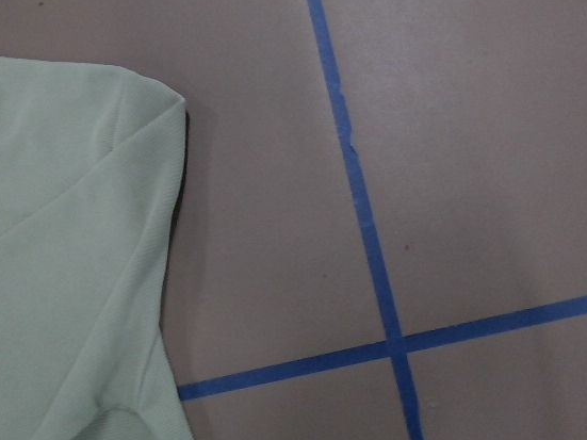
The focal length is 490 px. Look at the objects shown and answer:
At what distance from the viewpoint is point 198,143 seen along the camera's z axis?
13.85 inches

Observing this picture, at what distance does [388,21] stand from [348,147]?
3.72 inches

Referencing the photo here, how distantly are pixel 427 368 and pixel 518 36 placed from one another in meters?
0.222

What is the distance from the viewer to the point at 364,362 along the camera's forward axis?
0.983 ft

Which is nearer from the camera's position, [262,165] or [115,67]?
[262,165]

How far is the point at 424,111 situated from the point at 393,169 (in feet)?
0.146

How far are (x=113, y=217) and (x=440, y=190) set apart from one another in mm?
222

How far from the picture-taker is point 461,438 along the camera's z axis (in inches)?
11.05

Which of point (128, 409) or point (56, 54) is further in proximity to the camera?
point (56, 54)

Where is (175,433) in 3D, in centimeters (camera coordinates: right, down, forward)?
(-7.4, 13.3, 30.7)

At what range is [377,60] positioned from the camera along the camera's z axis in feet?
1.110

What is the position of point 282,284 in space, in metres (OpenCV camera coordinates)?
(-0.007, 0.042, 0.319)

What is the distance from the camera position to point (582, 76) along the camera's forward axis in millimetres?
309

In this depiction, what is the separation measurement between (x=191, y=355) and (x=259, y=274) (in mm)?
69

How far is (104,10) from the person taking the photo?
0.392 meters

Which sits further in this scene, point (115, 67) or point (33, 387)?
point (115, 67)

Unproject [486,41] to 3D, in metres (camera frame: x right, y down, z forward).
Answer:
(0.128, -0.119, 0.326)

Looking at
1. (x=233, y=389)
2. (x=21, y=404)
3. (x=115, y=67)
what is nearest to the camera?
(x=233, y=389)

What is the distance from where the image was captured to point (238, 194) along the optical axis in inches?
13.32

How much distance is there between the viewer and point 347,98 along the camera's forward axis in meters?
0.337

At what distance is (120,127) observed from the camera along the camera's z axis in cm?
36.0

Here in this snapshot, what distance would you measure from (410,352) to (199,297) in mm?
140

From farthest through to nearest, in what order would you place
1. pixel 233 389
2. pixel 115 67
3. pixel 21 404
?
pixel 115 67 > pixel 21 404 > pixel 233 389
